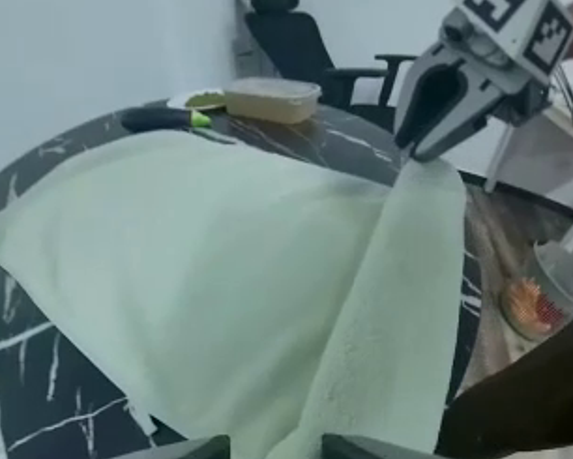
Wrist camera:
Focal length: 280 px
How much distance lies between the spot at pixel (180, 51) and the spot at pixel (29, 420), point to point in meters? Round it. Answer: 1.25
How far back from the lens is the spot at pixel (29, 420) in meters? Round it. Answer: 0.12
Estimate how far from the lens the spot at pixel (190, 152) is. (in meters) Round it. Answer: 0.38
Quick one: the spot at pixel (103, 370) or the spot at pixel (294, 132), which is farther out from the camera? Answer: spot at pixel (294, 132)
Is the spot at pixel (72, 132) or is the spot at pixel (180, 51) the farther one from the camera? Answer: spot at pixel (180, 51)
